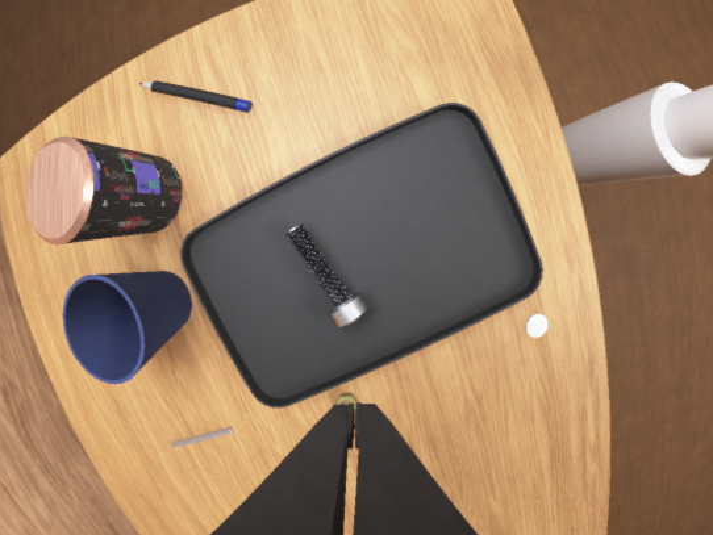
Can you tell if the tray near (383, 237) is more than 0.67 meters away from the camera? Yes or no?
No.

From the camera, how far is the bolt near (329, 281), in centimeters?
27.7 centimeters.

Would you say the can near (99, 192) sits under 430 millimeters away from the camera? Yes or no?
Yes.

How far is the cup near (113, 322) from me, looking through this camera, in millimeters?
270 millimeters.

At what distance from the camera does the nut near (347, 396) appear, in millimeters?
306 millimeters.

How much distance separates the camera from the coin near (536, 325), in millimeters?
296 millimeters.

